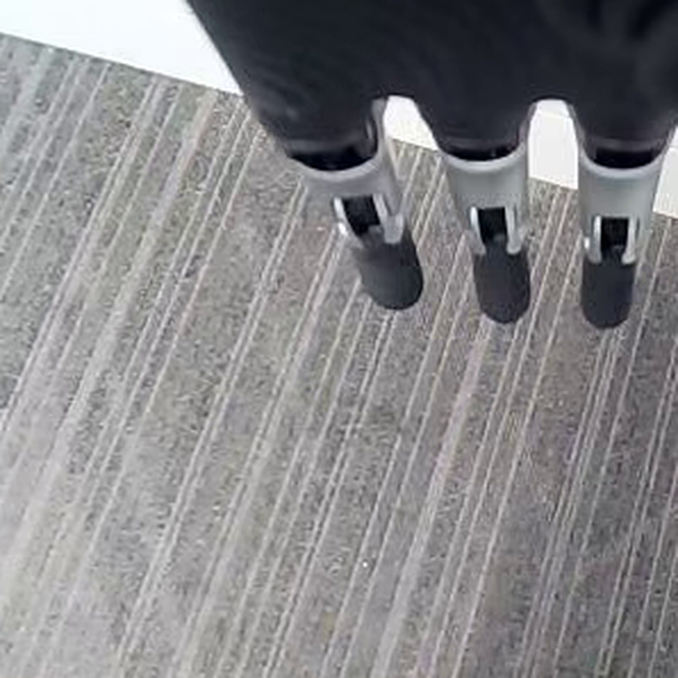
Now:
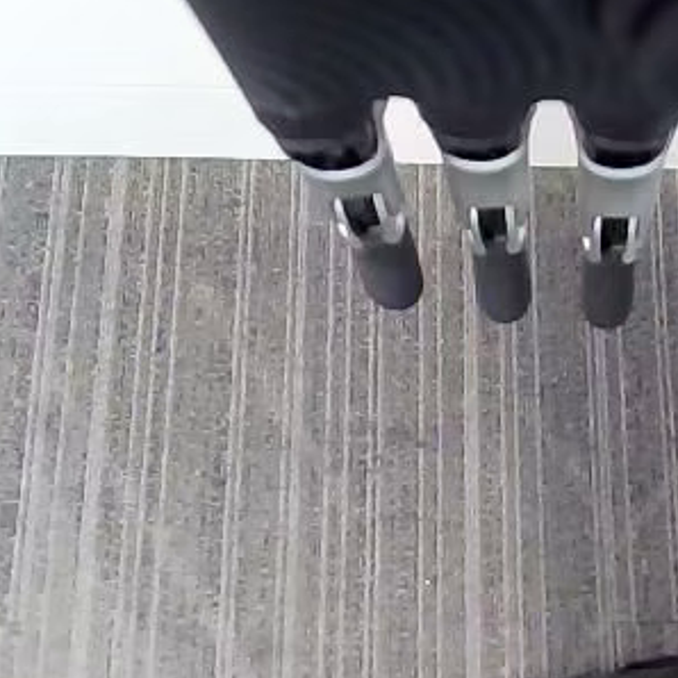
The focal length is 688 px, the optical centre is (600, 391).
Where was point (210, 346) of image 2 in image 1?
[235, 284]
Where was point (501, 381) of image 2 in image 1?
[498, 391]
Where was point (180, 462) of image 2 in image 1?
[174, 384]
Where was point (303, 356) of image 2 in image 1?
[318, 316]
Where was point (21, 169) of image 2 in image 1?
[120, 77]
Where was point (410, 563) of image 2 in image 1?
[355, 541]
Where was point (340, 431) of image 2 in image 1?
[329, 396]
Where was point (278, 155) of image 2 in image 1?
hidden
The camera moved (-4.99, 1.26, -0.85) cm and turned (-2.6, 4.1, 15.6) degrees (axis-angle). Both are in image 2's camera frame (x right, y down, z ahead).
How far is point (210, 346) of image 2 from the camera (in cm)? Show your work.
In image 1: (235, 284)
Lens distortion: small
With the camera's turn undone = (235, 284) rotated by (2.6, -4.1, -15.6) degrees = (147, 361)
Shift in x = 147 - 210 = -63 px
Pixels from centre = 147 - 600 = -453 px
Depth = (focal length × move right - pixels from centre × move ahead) / shift = (688 × (-4.99) - (-453) × (-0.85)) / (-63) = (-3433.12 - 385.05) / (-63) = -3818.17 / (-63) = 60.6 cm
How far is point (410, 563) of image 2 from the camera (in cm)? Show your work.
In image 1: (355, 541)
Lens distortion: small
With the camera's turn undone = (355, 541) rotated by (2.6, -4.1, -15.6) degrees = (348, 580)
Shift in x = 348 - 410 = -62 px
Pixels from centre = 348 - 600 = -252 px
Depth = (focal length × move right - pixels from centre × move ahead) / shift = (688 × (-4.99) - (-252) × (-0.85)) / (-62) = (-3433.12 - 214.2) / (-62) = -3647.32 / (-62) = 58.8 cm
